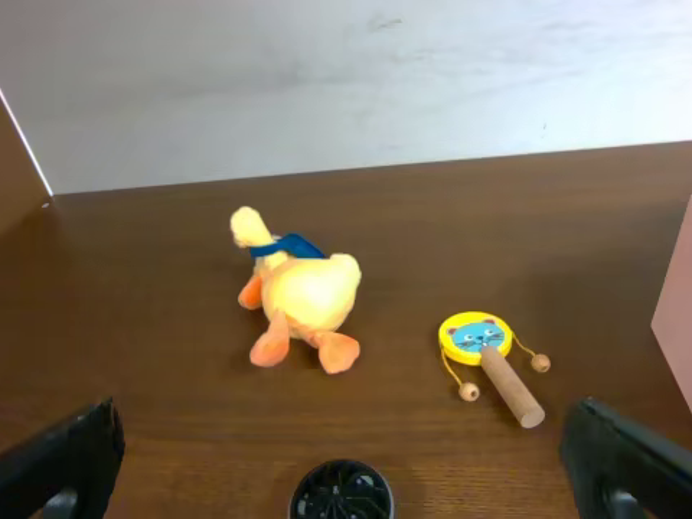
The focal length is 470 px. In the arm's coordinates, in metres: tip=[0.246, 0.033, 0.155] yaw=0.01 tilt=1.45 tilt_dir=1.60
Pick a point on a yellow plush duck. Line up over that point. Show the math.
Yellow plush duck: pixel (303, 287)
Where the gripper would land: below the image
Gap right in the image ≈ -0.045 m
Gap up in the image ≈ 0.208 m
Image right, in the arm's axes = (cos(yaw), sin(yaw)) = (cos(0.01), sin(0.01)) = (1.000, 0.010)
Image up, in the arm's axes = (-sin(yaw), cos(yaw)) = (-0.010, 1.000)
Move = gap right · image right + gap up · image up = -0.045 · (1.000, 0.010) + 0.208 · (-0.010, 1.000) = (-0.047, 0.208) m
New position = tip + move = (0.246, 0.033) + (-0.047, 0.208) = (0.199, 0.241) m
Distance to move = √((-0.047)² + 0.208²) = 0.213 m
Lined up already (within 0.02 m)? 0.213 ≥ 0.02, so no
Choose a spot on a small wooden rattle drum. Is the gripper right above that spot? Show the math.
Small wooden rattle drum: pixel (476, 336)
Where the gripper would land: below the image
Gap right in the image ≈ 0.072 m
Gap up in the image ≈ 0.183 m
Image right, in the arm's axes = (cos(yaw), sin(yaw)) = (cos(0.01), sin(0.01)) = (1.000, 0.010)
Image up, in the arm's axes = (-sin(yaw), cos(yaw)) = (-0.010, 1.000)
Move = gap right · image right + gap up · image up = 0.072 · (1.000, 0.010) + 0.183 · (-0.010, 1.000) = (0.070, 0.184) m
New position = tip + move = (0.246, 0.033) + (0.070, 0.184) = (0.316, 0.217) m
Distance to move = √(0.070² + 0.184²) = 0.197 m
Lined up (within 0.02 m)? 0.197 ≥ 0.02, so no
